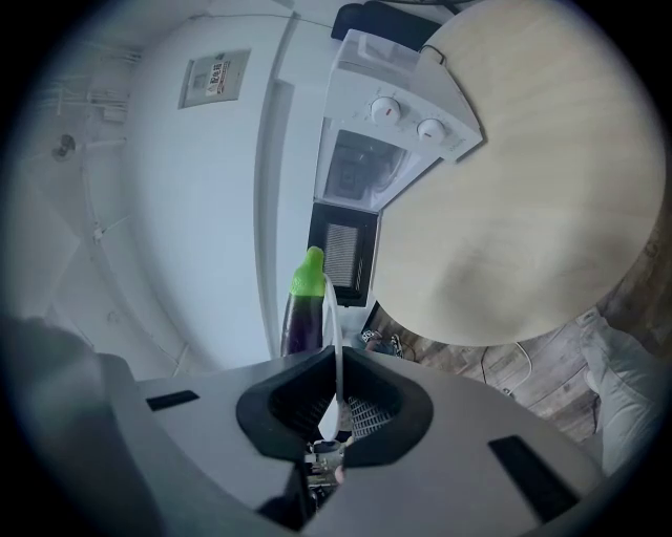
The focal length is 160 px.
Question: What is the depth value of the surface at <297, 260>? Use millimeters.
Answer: The distance from the camera to the surface at <297, 260> is 1565 millimeters.

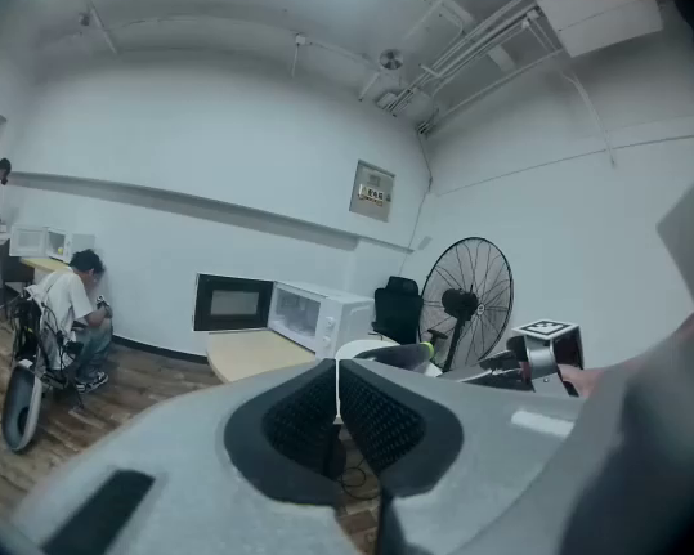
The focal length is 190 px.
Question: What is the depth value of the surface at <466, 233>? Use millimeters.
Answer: The distance from the camera to the surface at <466, 233> is 1605 millimeters.

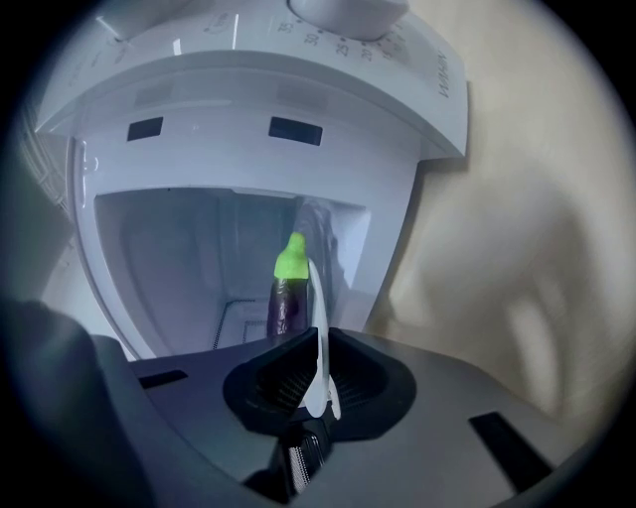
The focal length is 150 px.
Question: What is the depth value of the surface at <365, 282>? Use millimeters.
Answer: The distance from the camera to the surface at <365, 282> is 119 millimeters.

